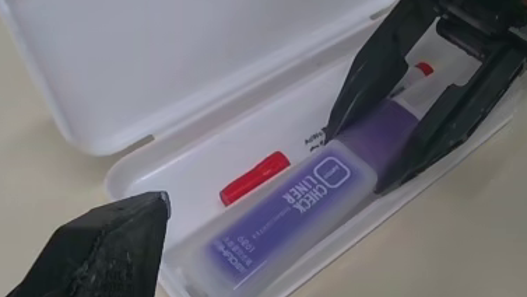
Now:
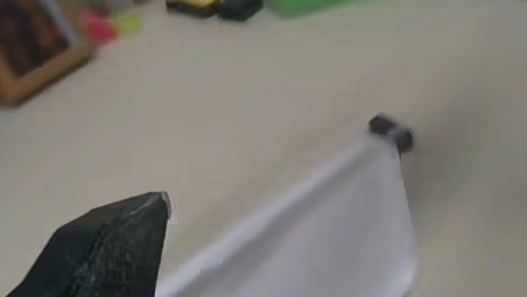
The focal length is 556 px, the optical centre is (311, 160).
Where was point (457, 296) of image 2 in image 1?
hidden
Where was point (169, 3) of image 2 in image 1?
out of view
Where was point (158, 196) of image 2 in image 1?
on the gripper
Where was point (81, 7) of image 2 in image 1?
out of view
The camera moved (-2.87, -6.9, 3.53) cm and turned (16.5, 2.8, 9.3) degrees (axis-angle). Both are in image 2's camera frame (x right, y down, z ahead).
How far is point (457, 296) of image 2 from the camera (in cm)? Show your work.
Same point in image 1: hidden, so can't triangulate
Depth ≈ 29.8 cm
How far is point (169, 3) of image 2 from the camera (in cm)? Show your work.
Same point in image 1: out of view, so can't triangulate
Depth ≈ 69.8 cm
